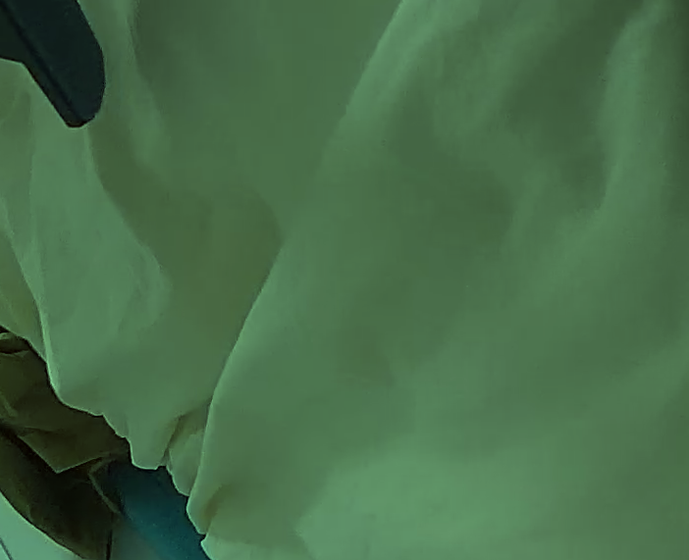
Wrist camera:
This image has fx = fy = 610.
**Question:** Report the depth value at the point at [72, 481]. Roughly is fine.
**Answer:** 374 mm

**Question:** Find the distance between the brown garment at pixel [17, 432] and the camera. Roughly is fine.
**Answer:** 349 mm

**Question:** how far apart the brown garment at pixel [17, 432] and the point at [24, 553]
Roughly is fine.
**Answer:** 103 mm

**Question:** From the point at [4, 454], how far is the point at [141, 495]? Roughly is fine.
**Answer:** 100 mm

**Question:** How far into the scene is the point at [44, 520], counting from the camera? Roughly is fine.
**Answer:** 355 mm

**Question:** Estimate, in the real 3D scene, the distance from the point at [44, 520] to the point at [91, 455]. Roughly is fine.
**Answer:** 75 mm

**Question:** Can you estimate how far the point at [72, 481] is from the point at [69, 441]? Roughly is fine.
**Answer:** 53 mm

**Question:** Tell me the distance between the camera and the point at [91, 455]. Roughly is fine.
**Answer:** 343 mm

